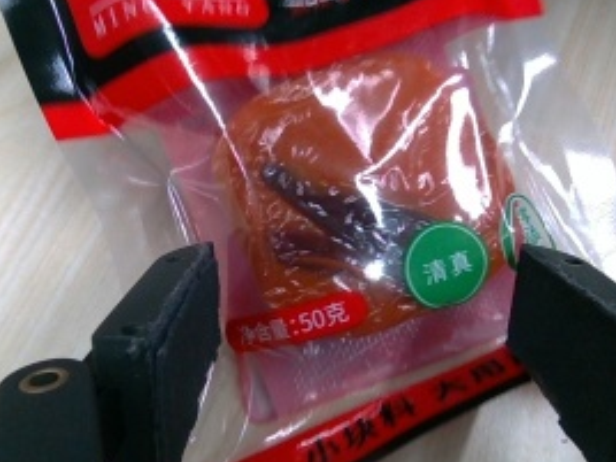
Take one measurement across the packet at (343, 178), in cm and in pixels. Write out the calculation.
Real span: about 13.3 cm
Edge pixels: (113, 250), (576, 106)
Span in the image = sqrt((576 - 113)^2 + (250 - 106)^2) = 485 px
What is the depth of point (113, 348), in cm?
6.3
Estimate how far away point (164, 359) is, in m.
0.07
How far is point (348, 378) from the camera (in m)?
0.11
